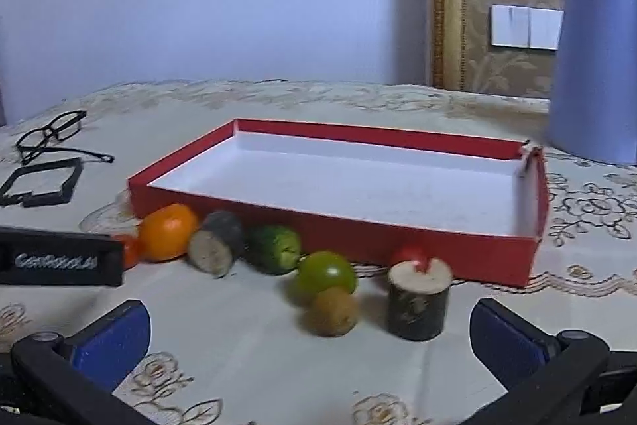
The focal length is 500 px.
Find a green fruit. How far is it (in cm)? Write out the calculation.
Position in the image: (322, 269)
Edges: (297, 275), (353, 270)
Apparent span = √((353 - 297)² + (275 - 270)²) = 56 px
Real span ≈ 3.2 cm
Depth = focal length · real span / apparent span = 500 · 3.2 / 56 = 28.6 cm
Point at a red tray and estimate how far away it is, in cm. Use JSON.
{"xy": [358, 194], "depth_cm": 42.8}
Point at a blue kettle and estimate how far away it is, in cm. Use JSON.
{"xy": [613, 86], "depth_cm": 45.7}
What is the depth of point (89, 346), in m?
0.093
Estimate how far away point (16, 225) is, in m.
0.397
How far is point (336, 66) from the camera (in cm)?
114.4
